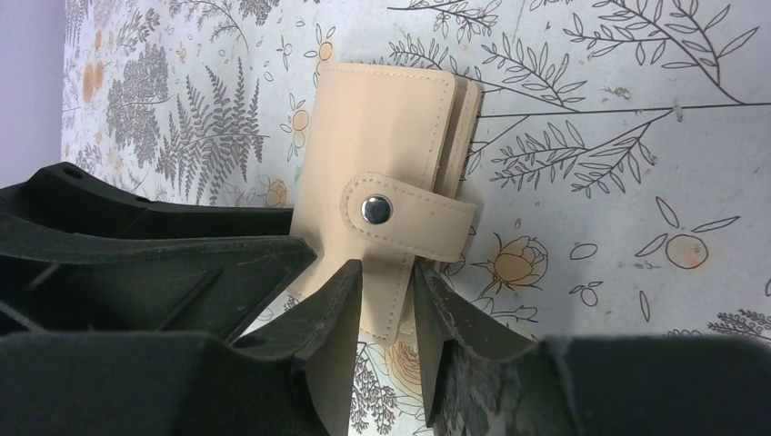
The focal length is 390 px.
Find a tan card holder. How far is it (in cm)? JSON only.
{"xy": [378, 213], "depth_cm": 13.3}
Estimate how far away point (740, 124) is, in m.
0.10
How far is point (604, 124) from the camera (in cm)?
11.7
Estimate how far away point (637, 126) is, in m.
0.11
